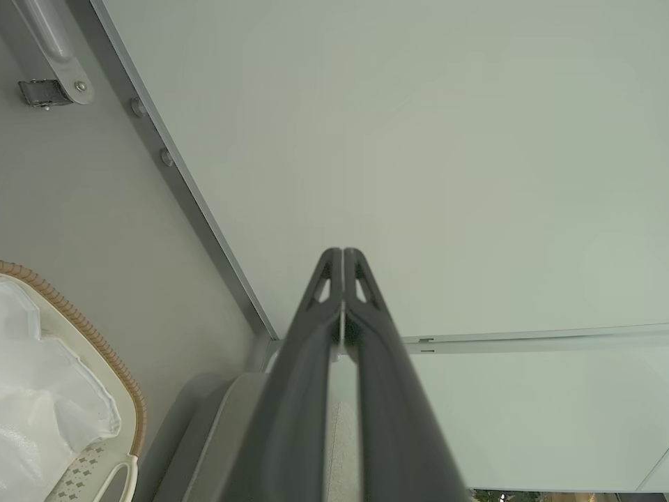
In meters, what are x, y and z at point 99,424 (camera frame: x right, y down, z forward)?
(-0.282, 0.210, 0.401)

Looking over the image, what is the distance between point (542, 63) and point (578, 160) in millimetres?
165

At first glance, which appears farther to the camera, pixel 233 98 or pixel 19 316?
pixel 233 98

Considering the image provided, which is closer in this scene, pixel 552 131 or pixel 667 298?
pixel 552 131

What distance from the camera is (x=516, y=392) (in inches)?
34.75

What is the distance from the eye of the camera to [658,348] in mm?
713

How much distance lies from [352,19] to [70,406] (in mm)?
606

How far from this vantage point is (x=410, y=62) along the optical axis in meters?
0.471

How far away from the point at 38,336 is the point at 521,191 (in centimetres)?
68.3

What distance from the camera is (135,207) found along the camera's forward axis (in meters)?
0.609

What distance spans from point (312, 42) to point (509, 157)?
34.8 cm

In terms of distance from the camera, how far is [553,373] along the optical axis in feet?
2.692

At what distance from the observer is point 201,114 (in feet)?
1.849

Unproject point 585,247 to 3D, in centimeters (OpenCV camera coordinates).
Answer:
(45.2, -0.7, 60.4)

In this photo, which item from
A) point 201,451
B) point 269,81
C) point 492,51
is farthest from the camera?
point 201,451

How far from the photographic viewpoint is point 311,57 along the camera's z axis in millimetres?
485

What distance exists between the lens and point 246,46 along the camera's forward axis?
0.488 meters

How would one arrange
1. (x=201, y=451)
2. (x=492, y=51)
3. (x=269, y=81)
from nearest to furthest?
1. (x=492, y=51)
2. (x=269, y=81)
3. (x=201, y=451)

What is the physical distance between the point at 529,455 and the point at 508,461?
0.078 metres

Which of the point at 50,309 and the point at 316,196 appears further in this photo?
the point at 316,196

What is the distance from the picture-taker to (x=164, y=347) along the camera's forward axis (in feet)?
2.109

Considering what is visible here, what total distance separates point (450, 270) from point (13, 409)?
69.1 centimetres

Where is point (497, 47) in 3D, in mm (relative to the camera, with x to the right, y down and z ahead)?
(220, -275, 441)
